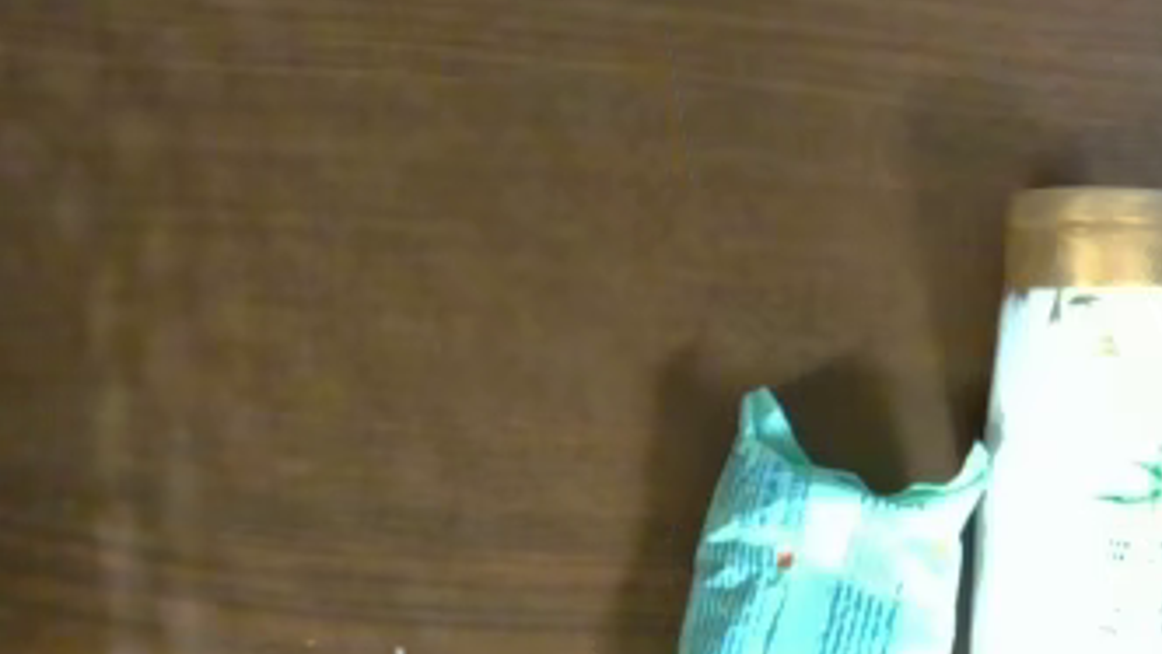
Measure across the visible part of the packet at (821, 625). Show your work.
True span ≈ 7.2 cm
Edge pixels: (690, 604), (949, 647)
Apparent span = √((949 − 690)² + (647 − 604)²) = 263 px
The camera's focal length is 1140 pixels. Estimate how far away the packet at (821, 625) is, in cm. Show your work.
Distance = focal length × true span ÷ apparent span = 1140 × 7.2 ÷ 263 = 31.2 cm
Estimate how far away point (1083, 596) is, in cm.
30.7
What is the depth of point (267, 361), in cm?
33.8
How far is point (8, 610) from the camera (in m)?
0.330
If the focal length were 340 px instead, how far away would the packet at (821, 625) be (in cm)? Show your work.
Distance = focal length × true span ÷ apparent span = 340 × 7.2 ÷ 263 = 9.3 cm
